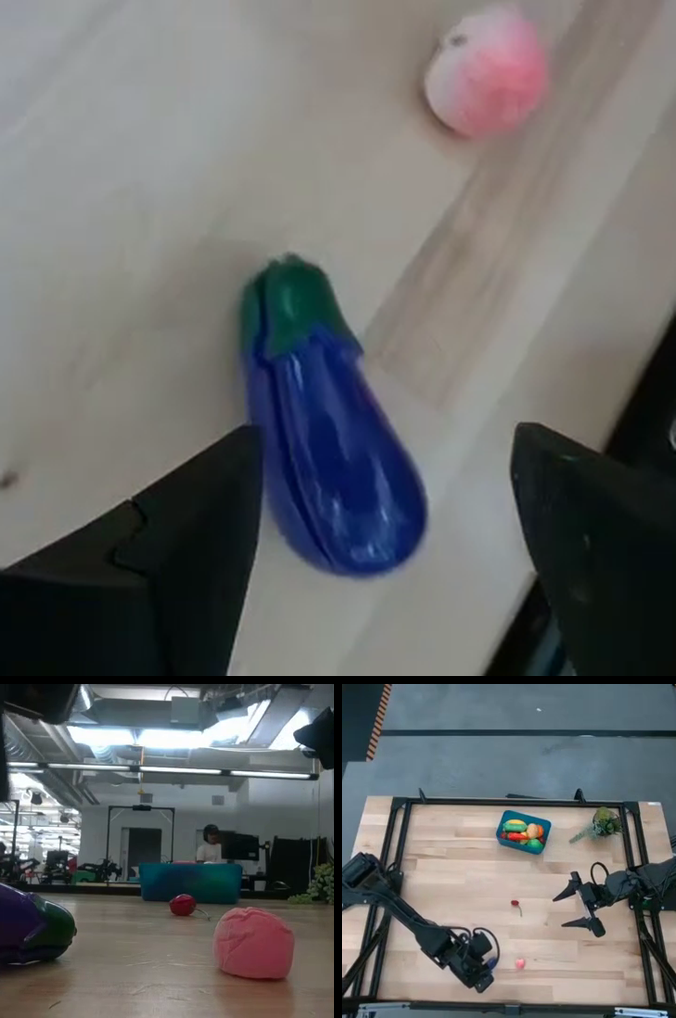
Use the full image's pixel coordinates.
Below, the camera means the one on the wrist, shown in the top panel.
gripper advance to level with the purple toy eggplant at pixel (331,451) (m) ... 0.014
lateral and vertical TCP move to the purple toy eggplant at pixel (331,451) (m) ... left by 0.007 and down by 0.008
